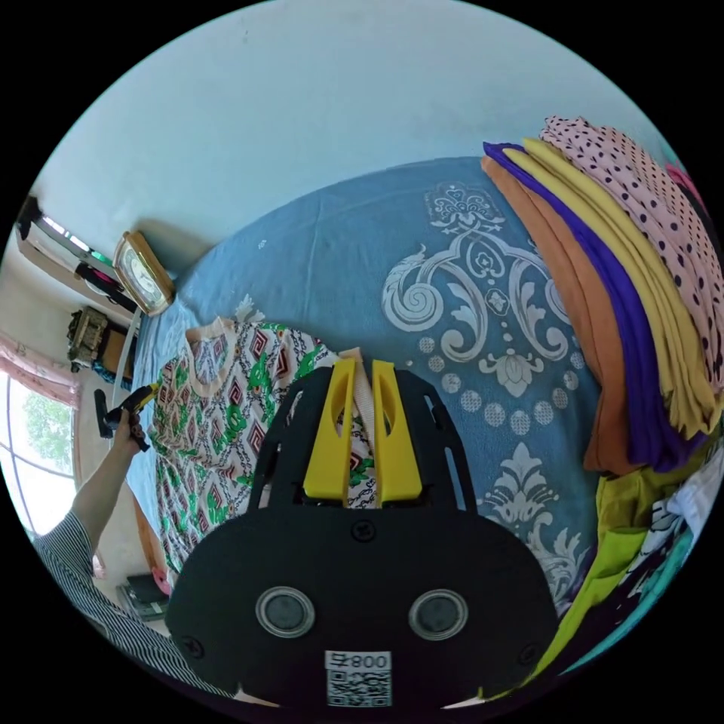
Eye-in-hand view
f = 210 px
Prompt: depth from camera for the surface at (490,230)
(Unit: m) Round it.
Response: 0.27 metres

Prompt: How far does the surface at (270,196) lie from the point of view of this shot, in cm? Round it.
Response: 50 centimetres

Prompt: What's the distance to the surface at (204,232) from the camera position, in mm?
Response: 624 millimetres

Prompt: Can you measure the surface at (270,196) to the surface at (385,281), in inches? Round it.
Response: 22 inches

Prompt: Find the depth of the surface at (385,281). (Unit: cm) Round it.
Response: 31 centimetres

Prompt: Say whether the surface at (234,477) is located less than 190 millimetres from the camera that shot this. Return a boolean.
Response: False

